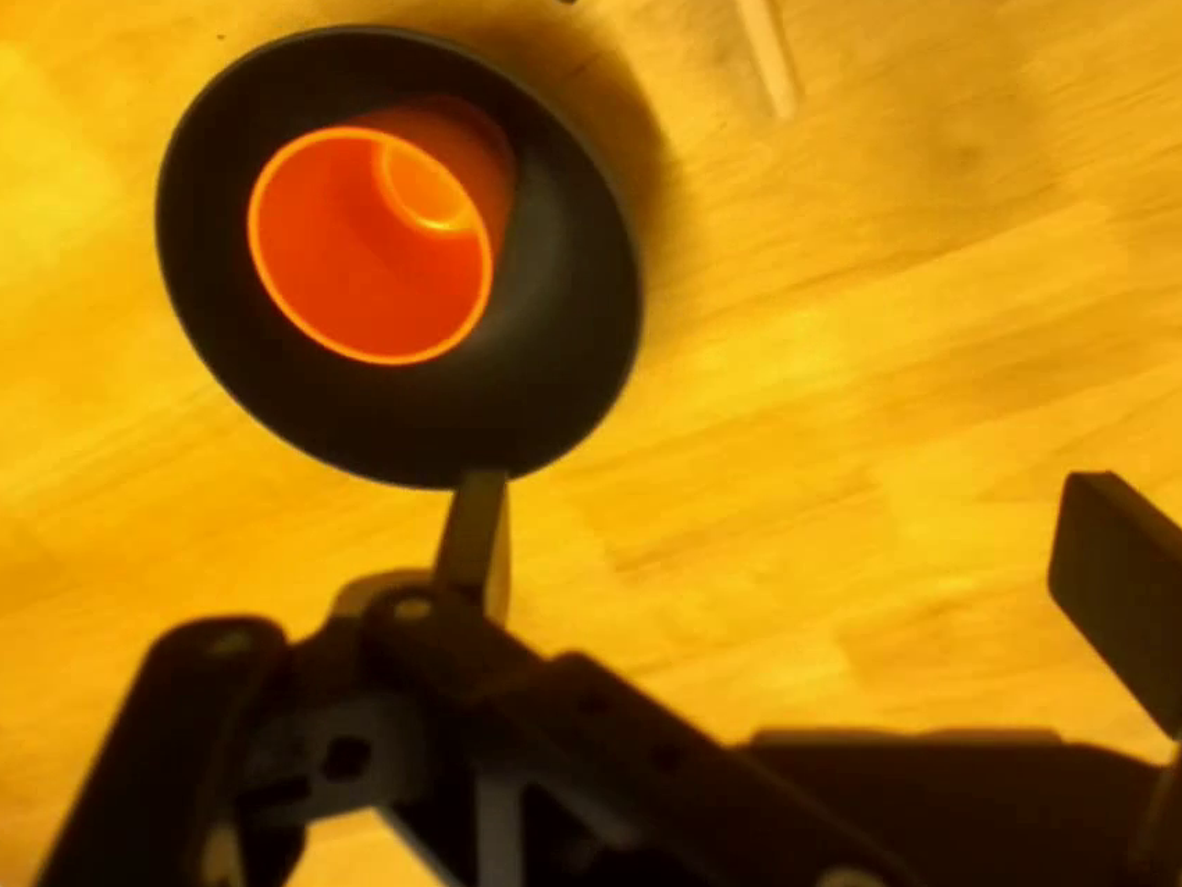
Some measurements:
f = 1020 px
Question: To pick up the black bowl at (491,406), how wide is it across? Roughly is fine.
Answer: Roughly 172 millimeters.

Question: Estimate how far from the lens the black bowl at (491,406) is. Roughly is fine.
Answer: Roughly 416 millimeters.

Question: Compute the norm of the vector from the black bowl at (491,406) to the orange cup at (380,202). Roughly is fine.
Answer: Roughly 92 millimeters.

